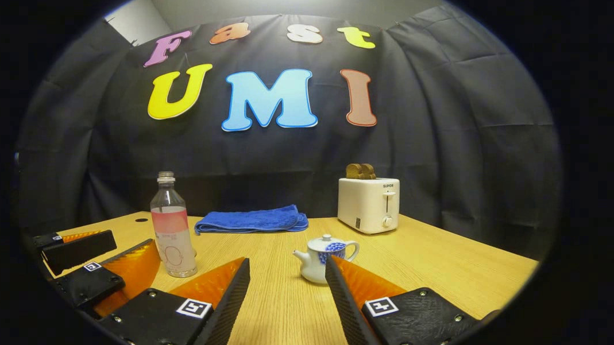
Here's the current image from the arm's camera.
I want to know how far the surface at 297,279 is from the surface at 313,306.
8.0 cm
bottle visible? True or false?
True
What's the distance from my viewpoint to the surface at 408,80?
72.6 cm
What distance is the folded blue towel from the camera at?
52.6 cm
